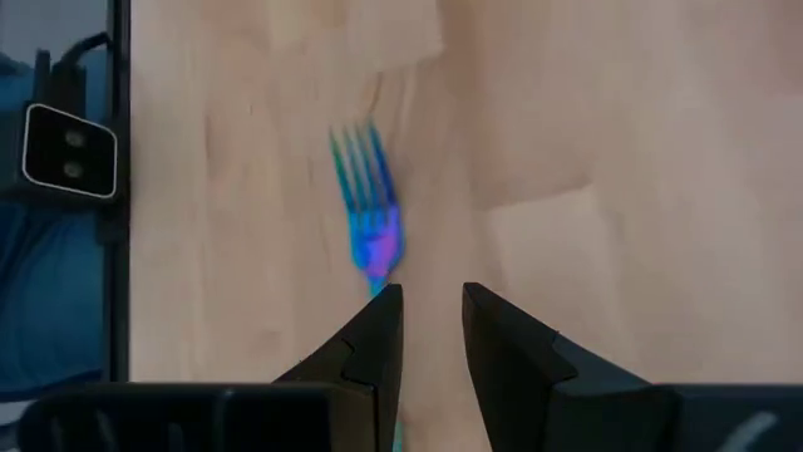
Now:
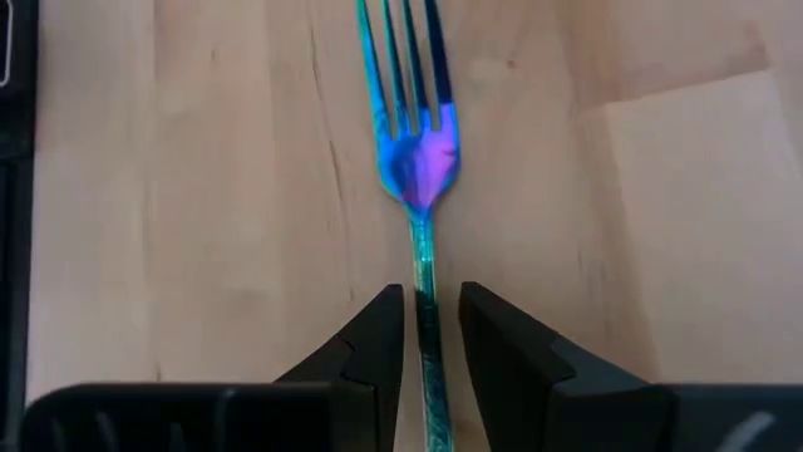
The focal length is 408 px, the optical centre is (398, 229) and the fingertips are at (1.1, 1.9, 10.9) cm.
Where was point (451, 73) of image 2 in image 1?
[396, 188]
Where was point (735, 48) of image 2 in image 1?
[574, 172]
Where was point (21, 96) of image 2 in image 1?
[121, 199]
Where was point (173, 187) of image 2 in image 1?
[222, 260]
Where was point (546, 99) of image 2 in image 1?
[454, 205]
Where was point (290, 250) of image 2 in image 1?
[296, 306]
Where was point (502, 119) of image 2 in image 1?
[428, 219]
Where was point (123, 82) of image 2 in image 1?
[188, 188]
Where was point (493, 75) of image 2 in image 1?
[422, 189]
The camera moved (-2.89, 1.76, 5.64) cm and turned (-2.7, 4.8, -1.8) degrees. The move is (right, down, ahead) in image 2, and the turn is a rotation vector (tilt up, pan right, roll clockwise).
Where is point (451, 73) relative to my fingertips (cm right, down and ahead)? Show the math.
Same point in image 1: (396, 188)
Lens distortion: small
Without the rotation = (396, 188) rotated by (2.7, -4.8, 1.8) degrees = (363, 168)
Disparity in y = 168 - 73 = 95 px
Pixels from centre = 168 - 229 = -61 px
Depth = (focal length * move down - pixels from centre * move ahead) / disparity = (408 * 1.76 - (-61) * 5.64) / 95 = (718.08 - (-344.04)) / 95 = 1062.12 / 95 = 11.2 cm
Right of the camera = (x - centre x) * depth / focal length = (451 - 398) * 11.2 / 408 = 1.5 cm
Down from the camera = (y - centre y) * depth / focal length = (73 - 229) * 11.2 / 408 = -4.3 cm
From the fingertips = (right, down, depth) - fingertips = (1.5, -4.3, 11.2) - (1.1, 1.9, 10.9) = (0.4, -6.2, 0.3) cm
Between the fingers? no
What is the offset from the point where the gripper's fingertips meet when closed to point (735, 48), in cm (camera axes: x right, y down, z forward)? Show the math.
Same point in image 1: (574, 172)
Lens distortion: small
Without the rotation = (574, 172) rotated by (2.7, -4.8, 1.8) degrees = (538, 159)
Disparity in x = 538 - 735 = -197 px
Pixels from centre = 538 - 398 = 140 px
Depth = (focal length * move right - pixels from centre * move ahead) / disparity = (408 * (-2.89) - 140 * 5.64) / (-197) = (-1179.12 - 789.6) / (-197) = -1968.72 / (-197) = 10.0 cm
Right of the camera ~ 8.4 cm
Down from the camera ~ -4.5 cm
From the fingertips = (right, down, depth) - fingertips = (8.4, -4.5, 10.0) - (1.1, 1.9, 10.9) = (7.3, -6.4, -0.9) cm
Between the fingers? no
